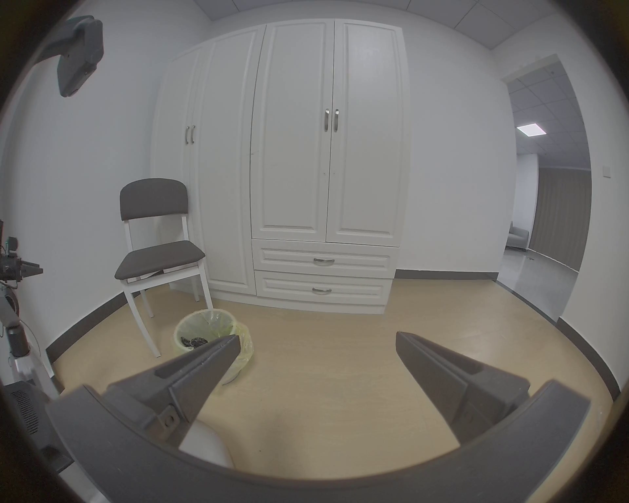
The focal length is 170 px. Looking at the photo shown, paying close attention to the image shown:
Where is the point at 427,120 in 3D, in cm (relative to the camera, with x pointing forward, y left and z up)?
(103.3, -94.0, 110.0)

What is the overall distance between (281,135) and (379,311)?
1.125m

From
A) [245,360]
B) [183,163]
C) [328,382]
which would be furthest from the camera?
[183,163]

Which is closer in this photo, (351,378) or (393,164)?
(351,378)

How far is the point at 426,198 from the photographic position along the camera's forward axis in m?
1.249

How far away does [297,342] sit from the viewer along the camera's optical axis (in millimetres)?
777

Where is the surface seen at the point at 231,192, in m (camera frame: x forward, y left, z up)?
(0.821, 0.443, 0.317)

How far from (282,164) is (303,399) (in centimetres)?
100.6

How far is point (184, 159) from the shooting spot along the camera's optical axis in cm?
76.9

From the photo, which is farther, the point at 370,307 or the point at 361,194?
the point at 370,307

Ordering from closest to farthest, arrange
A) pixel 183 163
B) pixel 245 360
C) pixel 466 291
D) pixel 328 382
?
1. pixel 245 360
2. pixel 328 382
3. pixel 183 163
4. pixel 466 291

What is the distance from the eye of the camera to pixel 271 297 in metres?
1.006

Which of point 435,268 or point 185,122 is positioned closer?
point 185,122

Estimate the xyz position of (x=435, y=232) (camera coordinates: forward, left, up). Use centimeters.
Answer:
(133.3, -109.2, 17.7)

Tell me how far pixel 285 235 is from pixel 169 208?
0.683 m

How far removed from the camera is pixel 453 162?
1.119 meters

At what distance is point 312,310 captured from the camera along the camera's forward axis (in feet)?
3.356

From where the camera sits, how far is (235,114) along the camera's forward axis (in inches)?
26.93

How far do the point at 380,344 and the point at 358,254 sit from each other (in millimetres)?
481

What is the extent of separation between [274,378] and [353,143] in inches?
42.66

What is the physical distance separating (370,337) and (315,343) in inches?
11.42

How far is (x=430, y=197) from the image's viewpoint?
1.243 metres

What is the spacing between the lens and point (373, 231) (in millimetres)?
836
